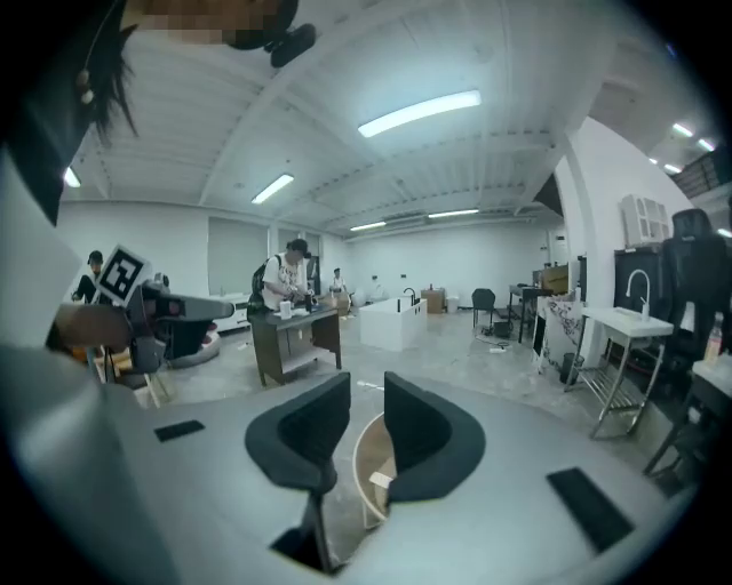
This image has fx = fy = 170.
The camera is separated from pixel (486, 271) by 4.09m.
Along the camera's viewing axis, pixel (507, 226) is 3.71m out.
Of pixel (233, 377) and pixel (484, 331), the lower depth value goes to pixel (233, 377).
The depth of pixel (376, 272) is 5.70m.
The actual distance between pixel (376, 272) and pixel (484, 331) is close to 3.75m.
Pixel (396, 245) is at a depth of 5.28m.
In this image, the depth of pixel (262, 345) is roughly 1.33m.
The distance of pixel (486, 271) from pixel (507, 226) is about 1.36m.
